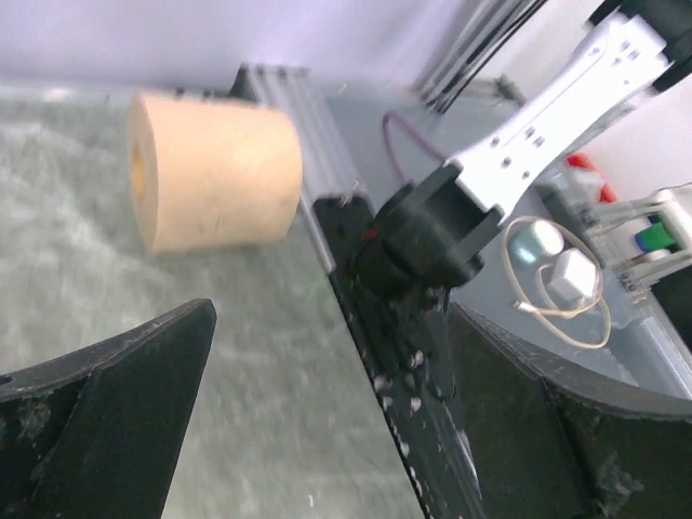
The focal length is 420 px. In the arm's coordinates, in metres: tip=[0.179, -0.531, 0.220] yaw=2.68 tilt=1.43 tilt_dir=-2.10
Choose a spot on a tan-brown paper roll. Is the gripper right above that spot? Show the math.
Tan-brown paper roll: at (217, 164)
Spot straight below the gripper: (226, 420)
Offset right in the picture: about -0.051 m
Offset up in the picture: about 0.147 m
Picture right, in the arm's axes = (cos(yaw), sin(yaw)) = (cos(2.68), sin(2.68)) = (-0.895, 0.445)
Picture up, in the arm's axes = (-sin(yaw), cos(yaw)) = (-0.445, -0.895)
Move = offset right * picture right + offset up * picture up = -0.051 * (-0.895, 0.445) + 0.147 * (-0.445, -0.895) = (-0.020, -0.154) m
Target = tip + move = (0.179, -0.531) + (-0.020, -0.154) = (0.159, -0.685) m
Length of the move = sqrt((-0.020)^2 + (-0.154)^2) = 0.155 m
Lined up (within 0.02 m)? 0.155 >= 0.02, so no
